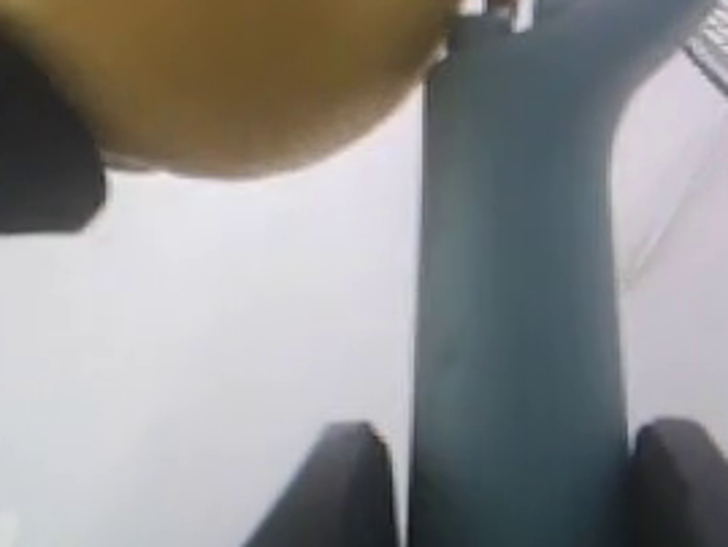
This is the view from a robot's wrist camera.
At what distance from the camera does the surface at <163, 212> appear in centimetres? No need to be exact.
53 cm
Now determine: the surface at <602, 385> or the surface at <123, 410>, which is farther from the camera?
the surface at <123, 410>
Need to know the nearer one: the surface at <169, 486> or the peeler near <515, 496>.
the peeler near <515, 496>
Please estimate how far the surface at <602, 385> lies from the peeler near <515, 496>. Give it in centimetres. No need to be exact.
1 cm
